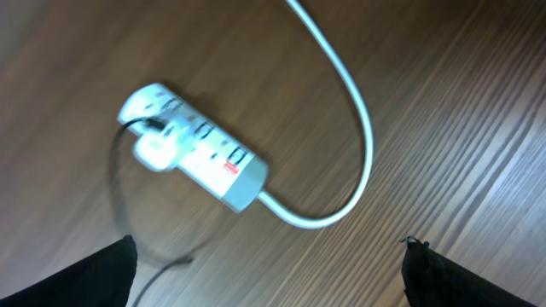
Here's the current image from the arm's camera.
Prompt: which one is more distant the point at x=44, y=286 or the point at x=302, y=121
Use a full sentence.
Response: Between the point at x=44, y=286 and the point at x=302, y=121, the one lying at greater depth is the point at x=302, y=121.

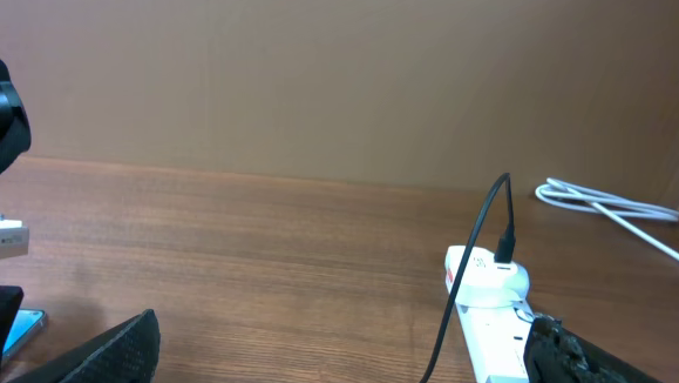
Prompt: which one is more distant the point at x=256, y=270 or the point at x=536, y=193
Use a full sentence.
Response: Between the point at x=256, y=270 and the point at x=536, y=193, the one lying at greater depth is the point at x=536, y=193.

